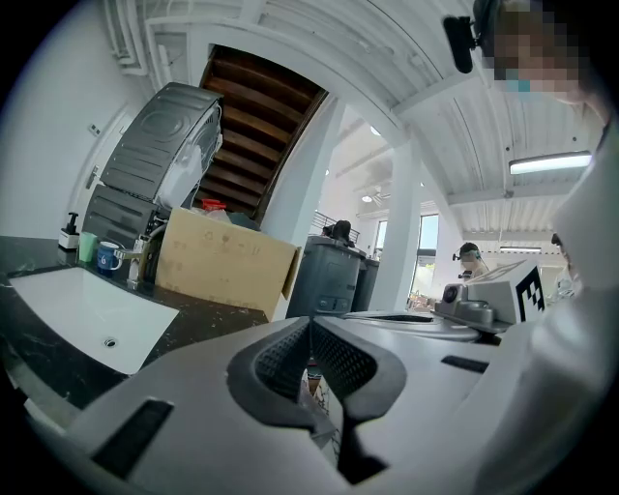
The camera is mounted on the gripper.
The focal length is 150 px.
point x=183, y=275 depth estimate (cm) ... 42.5
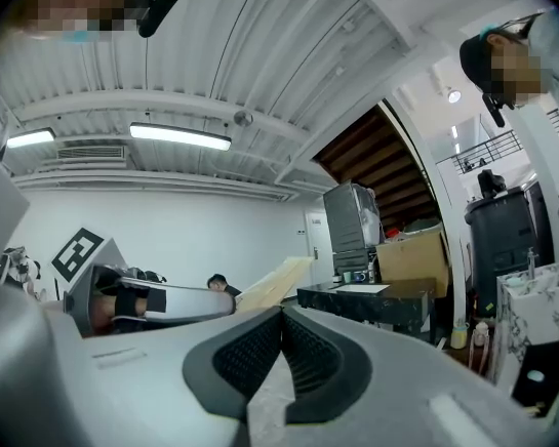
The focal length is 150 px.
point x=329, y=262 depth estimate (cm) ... 357.4
